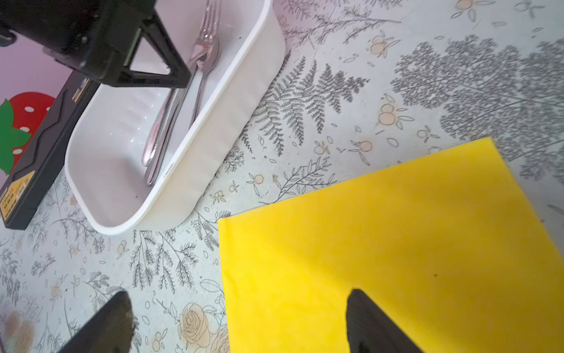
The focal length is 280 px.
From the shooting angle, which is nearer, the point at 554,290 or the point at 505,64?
the point at 554,290

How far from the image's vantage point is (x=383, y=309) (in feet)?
0.604

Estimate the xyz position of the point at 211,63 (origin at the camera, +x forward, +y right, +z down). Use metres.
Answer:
(0.303, -0.083, -0.124)

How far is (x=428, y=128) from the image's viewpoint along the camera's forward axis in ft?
0.665

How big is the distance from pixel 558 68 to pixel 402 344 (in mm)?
197

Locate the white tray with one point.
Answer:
(233, 110)

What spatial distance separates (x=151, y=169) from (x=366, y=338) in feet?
0.891

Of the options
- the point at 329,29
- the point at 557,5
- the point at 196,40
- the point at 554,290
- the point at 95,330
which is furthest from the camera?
the point at 196,40

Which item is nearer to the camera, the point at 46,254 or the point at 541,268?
the point at 541,268

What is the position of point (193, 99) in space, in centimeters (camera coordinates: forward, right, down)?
(29.9, -10.3, -8.3)

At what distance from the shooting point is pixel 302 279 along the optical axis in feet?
0.673

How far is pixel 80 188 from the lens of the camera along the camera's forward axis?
0.238 meters

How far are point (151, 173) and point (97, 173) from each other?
57 millimetres

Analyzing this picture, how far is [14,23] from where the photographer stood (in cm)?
12.7

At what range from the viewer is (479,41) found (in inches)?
8.10

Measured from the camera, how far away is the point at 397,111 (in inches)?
8.40

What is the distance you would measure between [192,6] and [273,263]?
10.73 inches

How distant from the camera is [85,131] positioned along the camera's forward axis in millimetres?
270
